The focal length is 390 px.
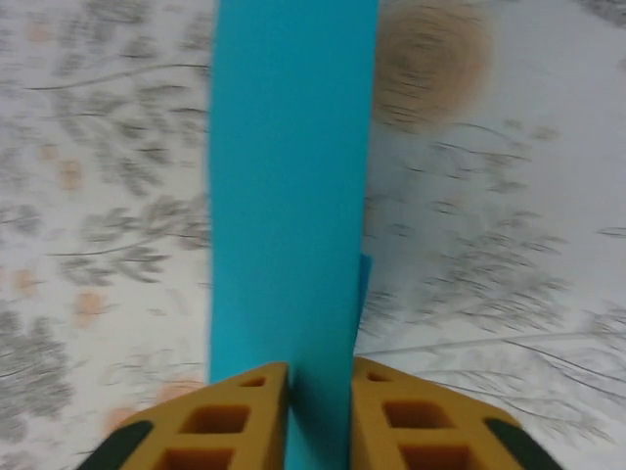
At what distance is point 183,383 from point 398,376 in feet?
0.413

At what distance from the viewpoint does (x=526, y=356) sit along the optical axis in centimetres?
12.1

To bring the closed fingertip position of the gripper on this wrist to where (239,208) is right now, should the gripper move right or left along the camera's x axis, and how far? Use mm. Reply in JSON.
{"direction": "left", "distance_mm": 28}

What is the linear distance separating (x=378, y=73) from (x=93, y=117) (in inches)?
5.06

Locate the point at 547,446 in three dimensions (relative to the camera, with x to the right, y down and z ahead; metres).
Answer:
(0.076, 0.067, 0.122)

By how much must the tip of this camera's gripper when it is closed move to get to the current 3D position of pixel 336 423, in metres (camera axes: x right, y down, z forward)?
(0.004, 0.006, -0.010)

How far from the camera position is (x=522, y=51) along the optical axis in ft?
0.365

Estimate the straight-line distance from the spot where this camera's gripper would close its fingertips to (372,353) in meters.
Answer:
0.051

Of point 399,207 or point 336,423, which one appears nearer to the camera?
point 336,423

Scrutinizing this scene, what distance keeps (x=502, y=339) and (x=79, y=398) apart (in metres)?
0.204

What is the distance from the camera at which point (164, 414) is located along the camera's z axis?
66 millimetres

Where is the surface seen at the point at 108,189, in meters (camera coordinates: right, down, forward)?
(-0.092, -0.021, 0.175)

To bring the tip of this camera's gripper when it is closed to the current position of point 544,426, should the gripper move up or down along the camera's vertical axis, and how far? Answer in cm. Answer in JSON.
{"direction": "down", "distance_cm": 2.6}

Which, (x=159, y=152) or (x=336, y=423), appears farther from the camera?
(x=159, y=152)

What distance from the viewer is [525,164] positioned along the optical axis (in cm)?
11.5

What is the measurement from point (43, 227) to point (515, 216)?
0.696 feet

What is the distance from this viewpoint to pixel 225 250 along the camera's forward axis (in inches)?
5.96

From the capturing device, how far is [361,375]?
0.265ft

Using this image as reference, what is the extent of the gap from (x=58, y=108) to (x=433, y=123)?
170 mm

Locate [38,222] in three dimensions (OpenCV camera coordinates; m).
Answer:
(-0.138, -0.006, 0.194)

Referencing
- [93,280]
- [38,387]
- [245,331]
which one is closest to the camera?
[245,331]

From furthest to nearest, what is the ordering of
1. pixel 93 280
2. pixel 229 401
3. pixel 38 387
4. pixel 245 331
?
1. pixel 38 387
2. pixel 93 280
3. pixel 245 331
4. pixel 229 401

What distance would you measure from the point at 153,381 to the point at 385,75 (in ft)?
0.540

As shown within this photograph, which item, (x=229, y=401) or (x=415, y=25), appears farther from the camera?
(x=415, y=25)

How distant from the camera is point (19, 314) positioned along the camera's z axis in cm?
20.9

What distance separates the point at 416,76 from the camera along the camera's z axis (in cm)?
12.2

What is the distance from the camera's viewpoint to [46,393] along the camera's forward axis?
209mm
